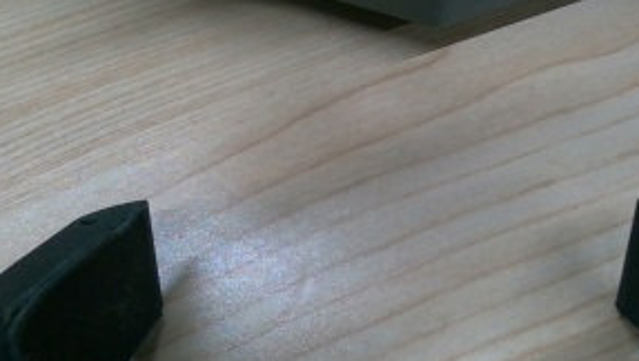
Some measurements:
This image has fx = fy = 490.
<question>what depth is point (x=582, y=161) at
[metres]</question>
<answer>Approximately 0.152 m.</answer>
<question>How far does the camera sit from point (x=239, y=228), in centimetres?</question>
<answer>Somewhere near 14.5 cm.</answer>
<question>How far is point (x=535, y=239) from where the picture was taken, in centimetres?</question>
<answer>Looks like 13.9 cm.</answer>
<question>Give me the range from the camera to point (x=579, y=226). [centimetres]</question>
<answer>Roughly 14.0 cm from the viewpoint.</answer>
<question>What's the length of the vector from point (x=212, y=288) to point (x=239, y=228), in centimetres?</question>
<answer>My estimate is 1.9 cm.</answer>
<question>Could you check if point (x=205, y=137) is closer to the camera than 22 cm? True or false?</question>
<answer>true</answer>
